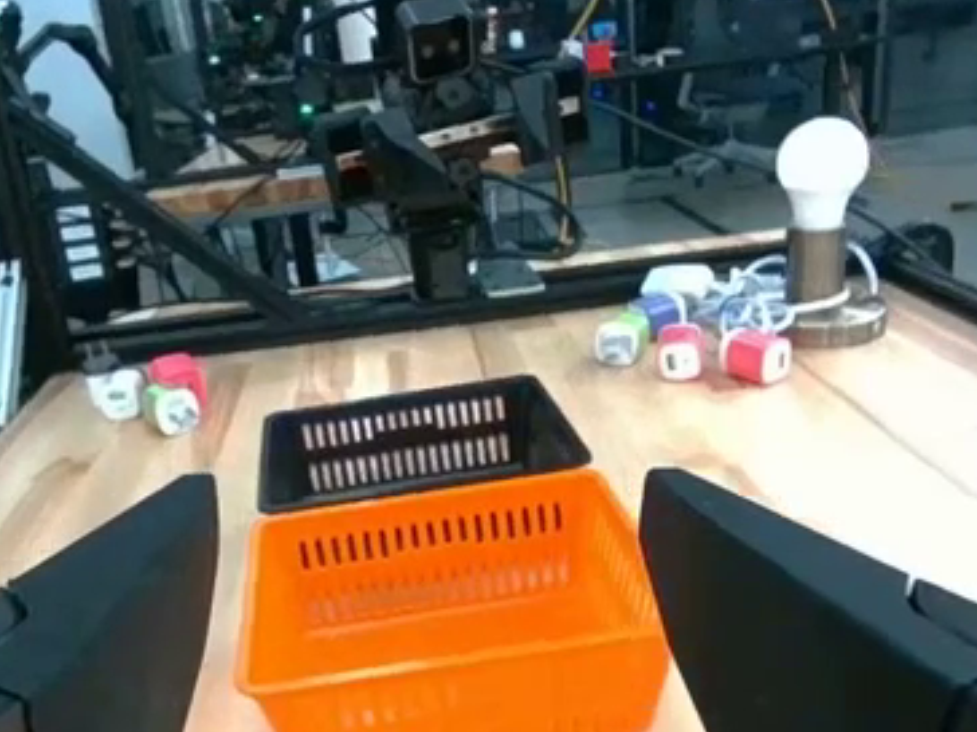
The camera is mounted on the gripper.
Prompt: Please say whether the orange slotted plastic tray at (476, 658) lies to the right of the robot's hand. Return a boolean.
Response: true

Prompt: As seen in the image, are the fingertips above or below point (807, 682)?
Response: above

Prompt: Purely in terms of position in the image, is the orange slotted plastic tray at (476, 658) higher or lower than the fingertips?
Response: lower

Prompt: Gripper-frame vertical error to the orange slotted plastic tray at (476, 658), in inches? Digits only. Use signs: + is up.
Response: -5.0

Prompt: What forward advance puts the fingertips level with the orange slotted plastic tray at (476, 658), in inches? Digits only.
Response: 5.3

